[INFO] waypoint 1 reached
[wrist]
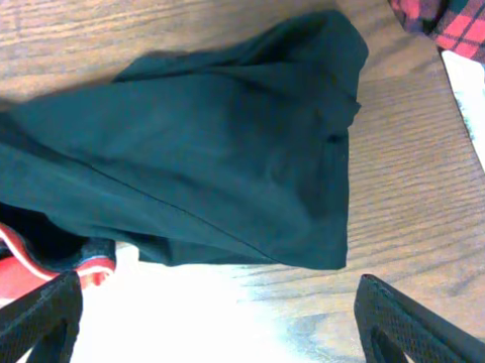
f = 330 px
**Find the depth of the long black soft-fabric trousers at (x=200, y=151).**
about 228 mm

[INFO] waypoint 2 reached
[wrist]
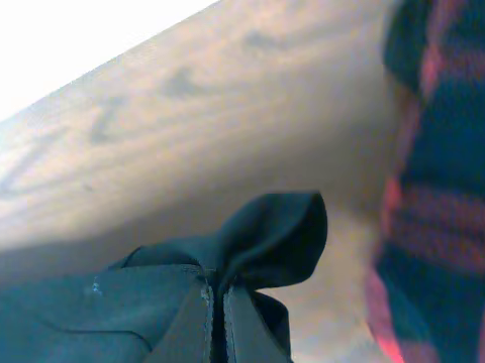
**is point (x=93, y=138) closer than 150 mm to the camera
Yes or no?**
no

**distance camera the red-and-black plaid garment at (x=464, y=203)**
about 130 mm

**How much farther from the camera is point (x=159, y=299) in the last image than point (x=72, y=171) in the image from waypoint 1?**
34 mm

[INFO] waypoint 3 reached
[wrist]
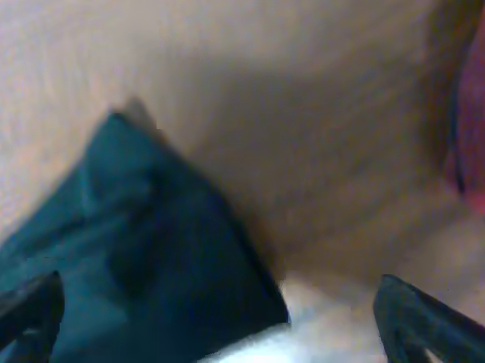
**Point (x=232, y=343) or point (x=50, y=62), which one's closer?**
point (x=232, y=343)

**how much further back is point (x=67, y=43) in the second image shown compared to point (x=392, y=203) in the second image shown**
about 157 mm

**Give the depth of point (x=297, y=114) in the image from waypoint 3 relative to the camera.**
about 142 mm

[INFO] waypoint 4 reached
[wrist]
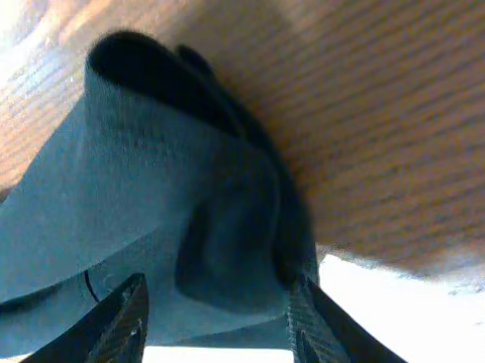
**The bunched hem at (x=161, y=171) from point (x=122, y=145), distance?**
about 12 mm

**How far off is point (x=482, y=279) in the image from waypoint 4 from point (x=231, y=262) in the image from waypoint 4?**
about 72 mm

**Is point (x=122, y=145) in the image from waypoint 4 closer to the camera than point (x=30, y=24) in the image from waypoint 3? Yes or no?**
yes

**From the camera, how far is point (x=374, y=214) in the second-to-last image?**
about 131 mm

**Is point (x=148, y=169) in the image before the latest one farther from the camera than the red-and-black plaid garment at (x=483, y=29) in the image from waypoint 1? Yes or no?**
no

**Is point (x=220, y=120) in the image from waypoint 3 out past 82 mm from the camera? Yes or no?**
yes

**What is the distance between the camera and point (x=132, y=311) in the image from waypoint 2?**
about 257 mm

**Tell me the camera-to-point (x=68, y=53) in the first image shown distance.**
about 259 mm

